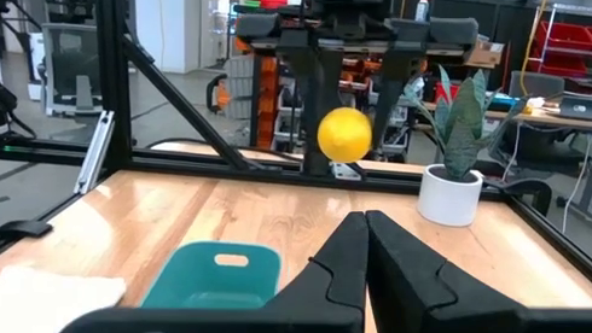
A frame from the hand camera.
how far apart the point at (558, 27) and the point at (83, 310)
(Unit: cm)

440

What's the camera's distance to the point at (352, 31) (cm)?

28

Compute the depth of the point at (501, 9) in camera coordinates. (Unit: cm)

393

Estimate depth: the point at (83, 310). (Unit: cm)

37

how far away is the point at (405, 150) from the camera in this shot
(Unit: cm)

233

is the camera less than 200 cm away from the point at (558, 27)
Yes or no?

no

